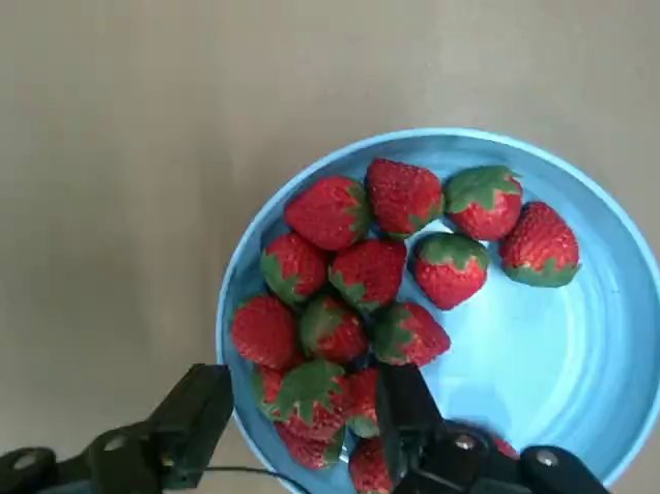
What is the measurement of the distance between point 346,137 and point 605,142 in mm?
116

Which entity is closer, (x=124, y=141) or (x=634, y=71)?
(x=634, y=71)

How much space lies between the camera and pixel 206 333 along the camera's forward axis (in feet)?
0.712

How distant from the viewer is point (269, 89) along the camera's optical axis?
0.191 metres

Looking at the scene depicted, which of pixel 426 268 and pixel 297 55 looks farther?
pixel 297 55

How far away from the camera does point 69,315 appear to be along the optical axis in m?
0.226

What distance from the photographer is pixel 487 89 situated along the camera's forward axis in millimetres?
179

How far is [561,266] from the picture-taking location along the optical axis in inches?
6.19

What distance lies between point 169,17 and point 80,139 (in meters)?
0.077

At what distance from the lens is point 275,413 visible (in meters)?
0.183

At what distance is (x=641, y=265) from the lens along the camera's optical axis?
15.9 centimetres

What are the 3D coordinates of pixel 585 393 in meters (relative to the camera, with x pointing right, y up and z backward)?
(0.122, -0.070, -0.188)

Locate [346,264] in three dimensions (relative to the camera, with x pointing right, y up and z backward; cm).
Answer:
(0.7, -0.8, -17.0)

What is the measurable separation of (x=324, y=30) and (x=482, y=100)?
78mm

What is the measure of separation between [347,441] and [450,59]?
0.618 feet

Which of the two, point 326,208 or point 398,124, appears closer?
point 326,208

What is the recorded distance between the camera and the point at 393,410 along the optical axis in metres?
0.109

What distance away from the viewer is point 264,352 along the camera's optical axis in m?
0.176

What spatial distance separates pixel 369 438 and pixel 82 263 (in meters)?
0.179

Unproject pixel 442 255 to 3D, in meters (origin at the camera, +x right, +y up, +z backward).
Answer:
(0.046, -0.003, -0.163)

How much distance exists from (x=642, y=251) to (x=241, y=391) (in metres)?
0.184
